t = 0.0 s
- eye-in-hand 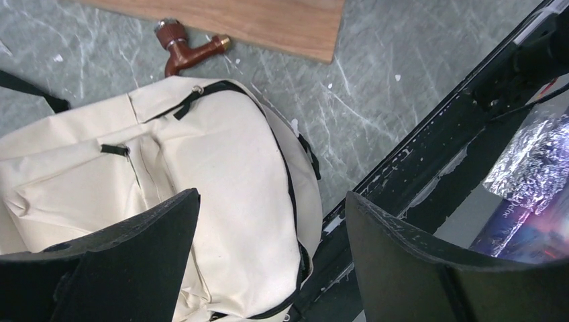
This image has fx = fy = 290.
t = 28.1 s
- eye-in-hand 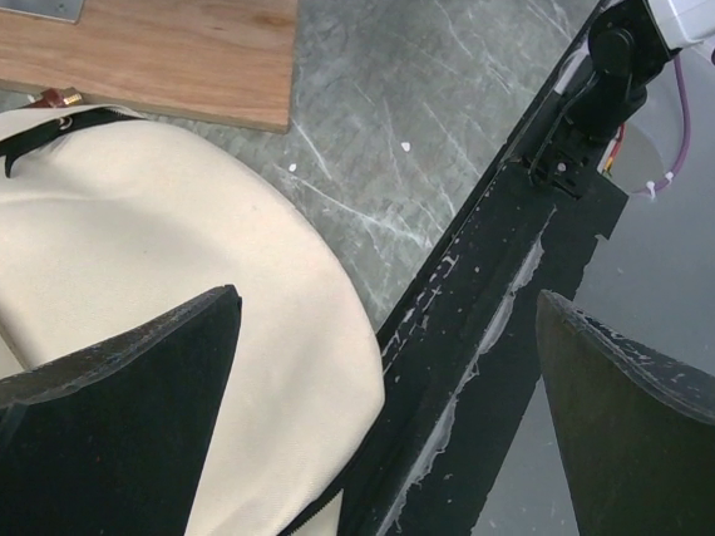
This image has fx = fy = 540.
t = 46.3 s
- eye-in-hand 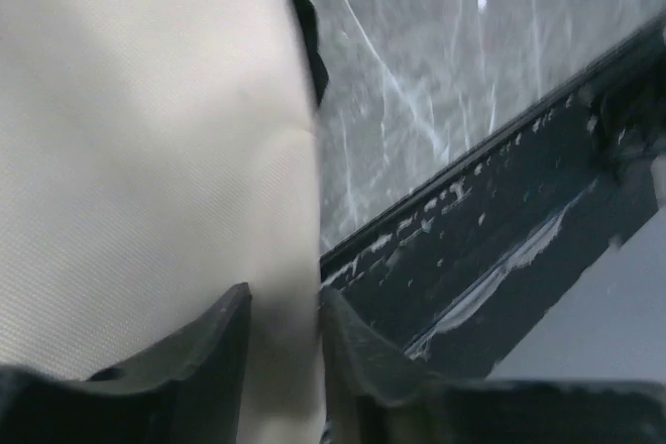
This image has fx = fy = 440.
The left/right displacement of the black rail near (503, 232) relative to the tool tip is thirteen centimetres right.
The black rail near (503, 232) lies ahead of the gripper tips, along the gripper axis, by ten centimetres.
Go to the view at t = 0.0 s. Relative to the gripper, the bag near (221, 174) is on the left.
